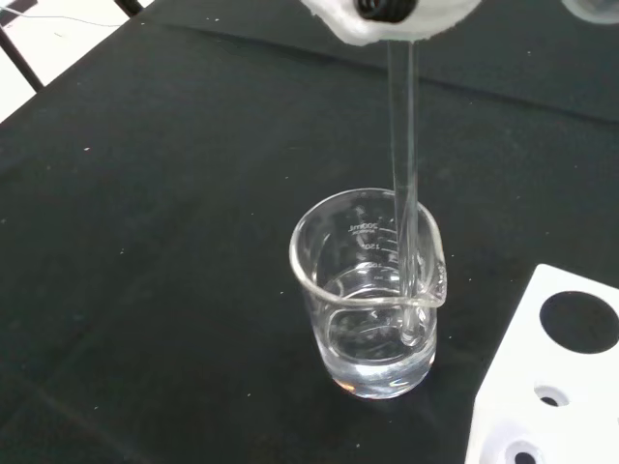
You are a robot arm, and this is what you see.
> Please tell me whether the point at (103,15) or the point at (172,52) is farther from the camera.
The point at (103,15)
> how far is the white test tube rack at (551,387) from the point at (559,195) in real life
In millimetres, please.
197 mm
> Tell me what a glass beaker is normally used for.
Holding and mixing liquids
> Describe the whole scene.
A clear glass beaker holding some colorless liquid stands on a black surface, with a glass rod dipping into it from a white holder at the top. Part of a white object with round holes is visible at the lower right. A bright area shows in the upper left corner.
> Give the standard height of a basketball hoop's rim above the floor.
10 feet (about 3.05 meters)
> Please determine how far apart the point at (333,175) and the point at (103,15) are. In millimetres, please.
1929 mm
> The point at (264,275) vs the white test tube rack at (551,387), which is nearer the lens?
The white test tube rack at (551,387)
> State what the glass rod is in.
The glass rod is in the clear beaker.
